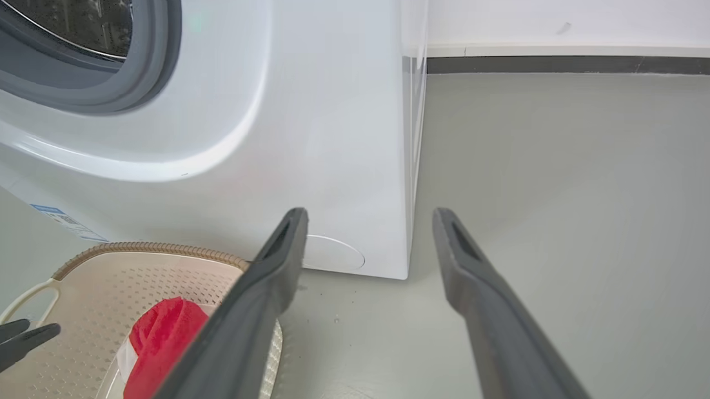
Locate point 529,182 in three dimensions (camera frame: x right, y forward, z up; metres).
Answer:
(0.322, 0.568, 0.033)

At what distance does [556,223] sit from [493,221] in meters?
0.101

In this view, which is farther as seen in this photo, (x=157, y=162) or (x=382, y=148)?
(x=157, y=162)

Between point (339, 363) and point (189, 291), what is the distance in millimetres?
251

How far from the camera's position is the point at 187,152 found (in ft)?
1.097

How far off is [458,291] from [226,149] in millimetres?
269

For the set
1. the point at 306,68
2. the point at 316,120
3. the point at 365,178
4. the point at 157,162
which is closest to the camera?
the point at 306,68

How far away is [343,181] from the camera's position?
296 millimetres

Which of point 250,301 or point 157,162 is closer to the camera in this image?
point 250,301

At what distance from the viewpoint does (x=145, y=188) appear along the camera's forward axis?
37.7 cm

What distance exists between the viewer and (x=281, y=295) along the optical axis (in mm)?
85

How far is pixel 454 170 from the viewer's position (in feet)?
2.018

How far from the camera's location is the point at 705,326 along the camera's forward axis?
0.380 m

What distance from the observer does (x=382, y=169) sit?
27.3 centimetres

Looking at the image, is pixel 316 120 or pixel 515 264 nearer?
pixel 316 120

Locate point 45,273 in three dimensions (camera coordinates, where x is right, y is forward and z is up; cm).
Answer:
(-60.0, 60.1, -14.4)

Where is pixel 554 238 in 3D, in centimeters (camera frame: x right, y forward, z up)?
(32.1, 49.4, -6.3)

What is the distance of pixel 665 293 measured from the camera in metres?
0.415

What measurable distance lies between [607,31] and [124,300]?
3.467 ft

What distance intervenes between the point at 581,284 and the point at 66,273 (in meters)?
0.710

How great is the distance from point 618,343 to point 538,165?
1.056 ft

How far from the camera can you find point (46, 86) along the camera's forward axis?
1.000 feet

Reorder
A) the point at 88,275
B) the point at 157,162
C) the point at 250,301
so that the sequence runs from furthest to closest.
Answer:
the point at 88,275 → the point at 157,162 → the point at 250,301
